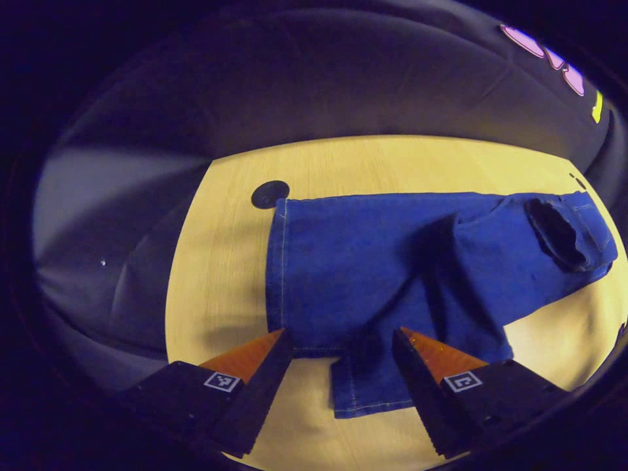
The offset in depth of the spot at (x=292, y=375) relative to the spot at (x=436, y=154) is -11.3 centimeters.
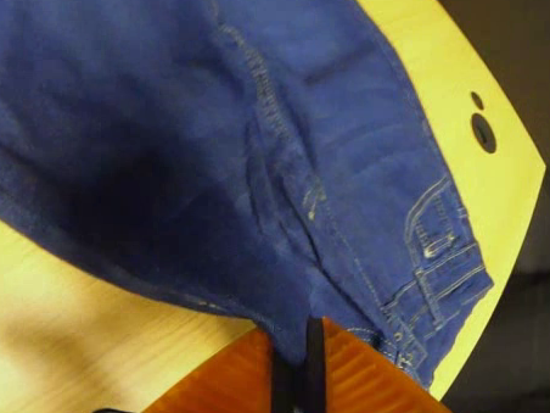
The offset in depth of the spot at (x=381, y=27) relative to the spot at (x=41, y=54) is 18.9 centimeters.
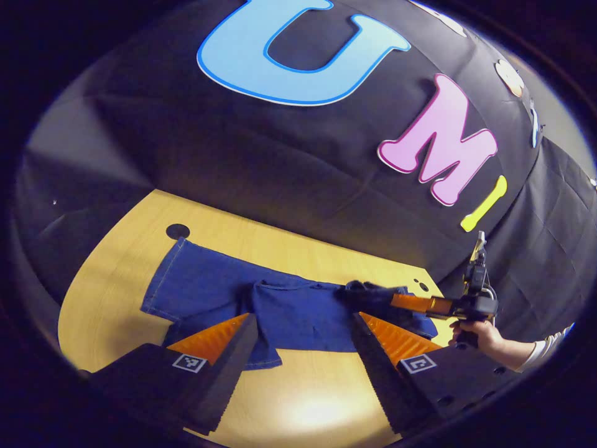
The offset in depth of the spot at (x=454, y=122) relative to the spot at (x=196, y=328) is 6.5 centimeters.
